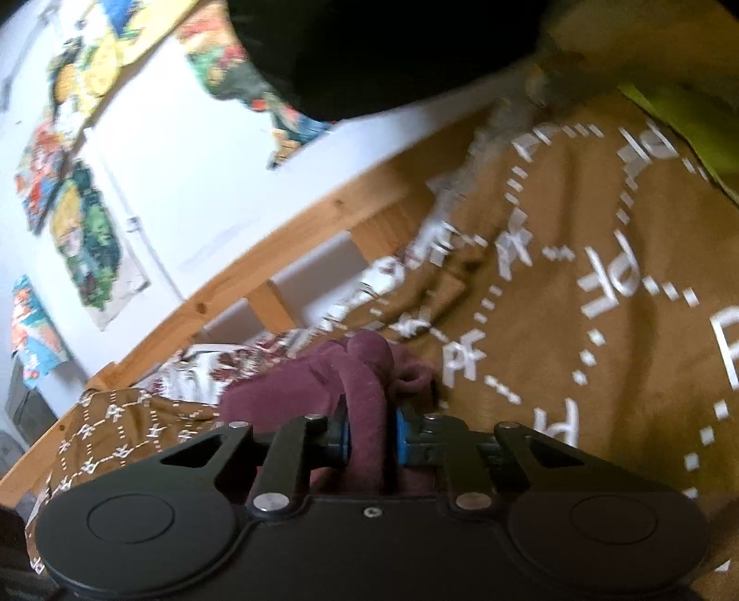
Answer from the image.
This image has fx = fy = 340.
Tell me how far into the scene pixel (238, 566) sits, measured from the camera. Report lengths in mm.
39 mm
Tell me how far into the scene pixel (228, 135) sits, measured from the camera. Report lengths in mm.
464 mm
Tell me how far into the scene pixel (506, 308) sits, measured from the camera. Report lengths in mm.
176 mm
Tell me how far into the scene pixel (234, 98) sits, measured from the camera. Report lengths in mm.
436 mm
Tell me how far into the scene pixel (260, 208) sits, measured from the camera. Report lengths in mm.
507 mm
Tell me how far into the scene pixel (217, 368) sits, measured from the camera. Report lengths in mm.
499 mm
